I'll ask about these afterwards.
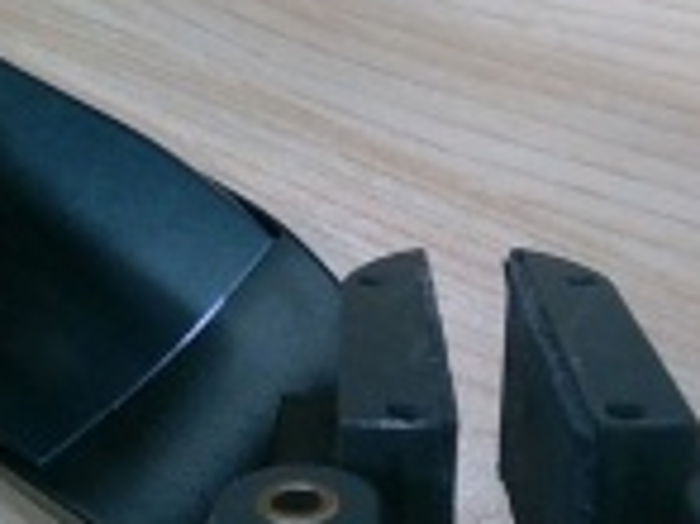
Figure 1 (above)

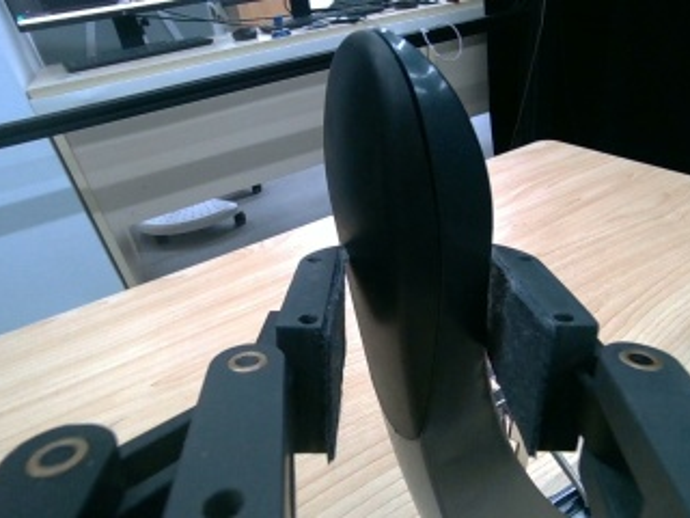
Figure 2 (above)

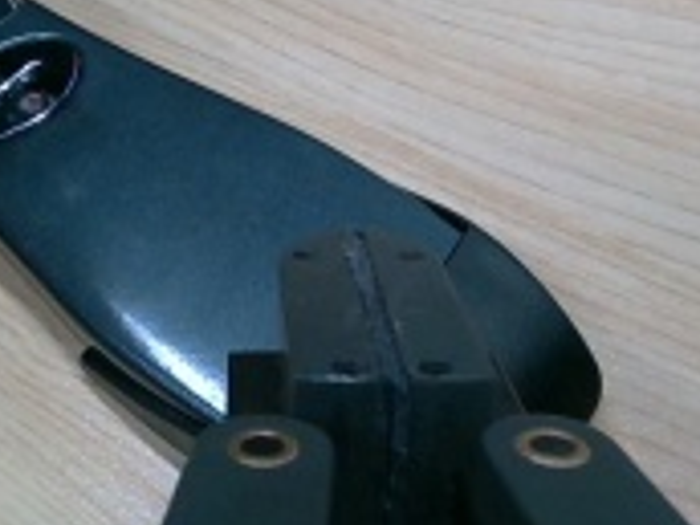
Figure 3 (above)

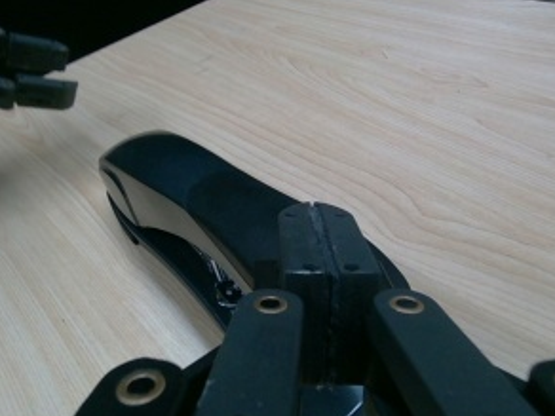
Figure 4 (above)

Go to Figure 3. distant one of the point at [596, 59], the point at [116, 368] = the point at [596, 59]
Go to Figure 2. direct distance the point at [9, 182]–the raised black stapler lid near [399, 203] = 1.435 m
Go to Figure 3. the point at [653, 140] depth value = 0.153 m
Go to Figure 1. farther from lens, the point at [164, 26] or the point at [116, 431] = the point at [164, 26]
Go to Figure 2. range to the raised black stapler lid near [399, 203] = 0.084 m
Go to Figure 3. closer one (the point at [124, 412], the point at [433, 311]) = the point at [433, 311]
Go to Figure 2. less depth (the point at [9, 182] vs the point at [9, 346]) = the point at [9, 346]
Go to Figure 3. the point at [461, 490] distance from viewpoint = 0.074 m
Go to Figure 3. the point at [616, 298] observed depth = 0.135 m
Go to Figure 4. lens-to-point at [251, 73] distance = 0.418 m
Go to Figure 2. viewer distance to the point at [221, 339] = 0.434 m
